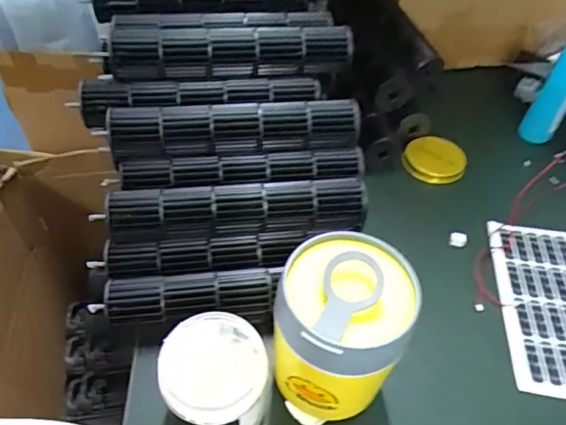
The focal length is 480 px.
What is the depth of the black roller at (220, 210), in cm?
43.6
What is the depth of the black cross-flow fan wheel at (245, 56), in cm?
46.3
